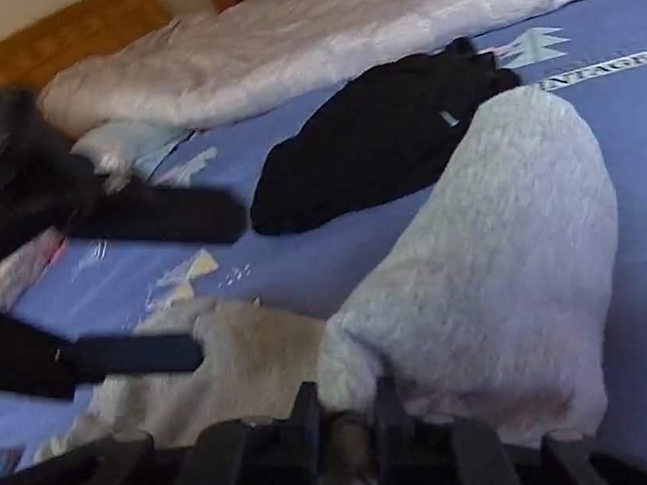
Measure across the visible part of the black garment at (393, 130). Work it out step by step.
Physical span ≈ 26.4 cm
Edge pixels: (275, 234), (482, 53)
Span in the image = √((482 - 275)² + (234 - 53)²) = 275 px
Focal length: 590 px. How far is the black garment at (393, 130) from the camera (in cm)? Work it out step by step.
Distance from the camera = focal length · physical span / span in the image = 590 · 26.4 / 275 = 56.6 cm
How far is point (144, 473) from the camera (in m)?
0.08
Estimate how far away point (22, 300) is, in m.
0.85
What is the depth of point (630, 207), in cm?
35.0
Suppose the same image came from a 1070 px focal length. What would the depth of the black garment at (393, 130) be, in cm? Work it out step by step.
Distance from the camera = focal length · physical span / span in the image = 1070 · 26.4 / 275 = 102.7 cm
